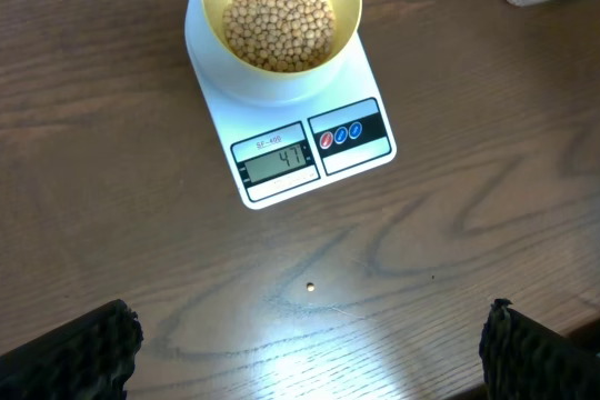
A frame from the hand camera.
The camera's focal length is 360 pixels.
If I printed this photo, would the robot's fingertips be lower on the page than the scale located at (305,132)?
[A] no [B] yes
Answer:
[B] yes
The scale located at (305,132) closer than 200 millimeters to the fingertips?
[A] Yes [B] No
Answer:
[B] No
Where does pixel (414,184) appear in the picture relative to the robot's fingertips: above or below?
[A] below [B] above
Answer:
[B] above
